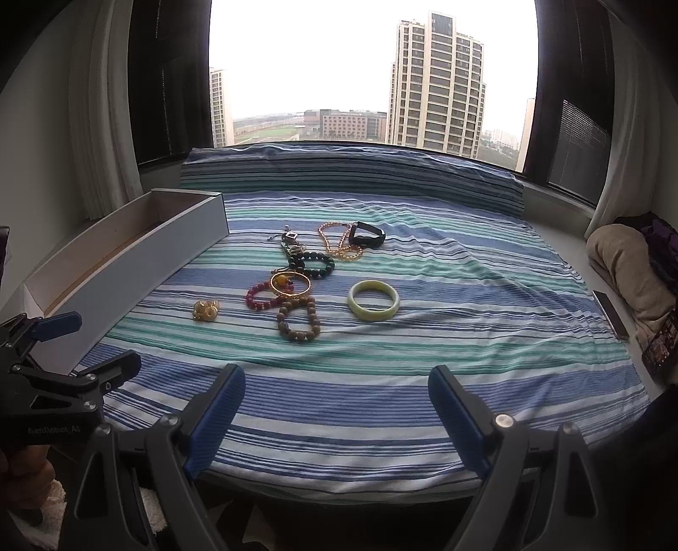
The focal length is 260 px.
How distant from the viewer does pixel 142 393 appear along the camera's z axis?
9.67 inches

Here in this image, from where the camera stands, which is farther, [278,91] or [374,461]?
[278,91]

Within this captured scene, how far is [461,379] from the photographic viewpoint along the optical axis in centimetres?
28.2

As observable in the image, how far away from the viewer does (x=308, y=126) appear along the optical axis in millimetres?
816

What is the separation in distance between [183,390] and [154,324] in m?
0.145

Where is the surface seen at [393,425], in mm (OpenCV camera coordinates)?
(61, 140, 243)

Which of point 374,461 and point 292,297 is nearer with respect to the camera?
point 374,461

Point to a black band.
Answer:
(367,234)

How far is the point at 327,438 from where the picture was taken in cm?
23.3

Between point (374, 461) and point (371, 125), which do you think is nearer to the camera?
point (374, 461)

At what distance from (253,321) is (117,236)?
53.4cm

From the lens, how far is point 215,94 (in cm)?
70.7

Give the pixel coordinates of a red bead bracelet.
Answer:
(264, 296)

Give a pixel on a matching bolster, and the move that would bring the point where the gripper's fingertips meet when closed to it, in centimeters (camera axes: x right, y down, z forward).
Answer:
(352, 172), offset (5.0, -40.2, 60.3)

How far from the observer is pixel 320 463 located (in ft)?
0.693

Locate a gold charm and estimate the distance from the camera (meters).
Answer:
[206, 310], 0.353 meters

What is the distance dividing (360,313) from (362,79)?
0.858 m

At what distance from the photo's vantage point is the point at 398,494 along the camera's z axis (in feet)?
0.615

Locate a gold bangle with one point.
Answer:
[290, 283]

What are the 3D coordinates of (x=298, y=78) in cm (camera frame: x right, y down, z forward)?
(-13.5, -76.9, 69.4)

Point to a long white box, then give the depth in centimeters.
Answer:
[127,263], 32.7 centimeters

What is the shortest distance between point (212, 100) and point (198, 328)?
930 millimetres

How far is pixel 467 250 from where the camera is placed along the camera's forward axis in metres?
0.502
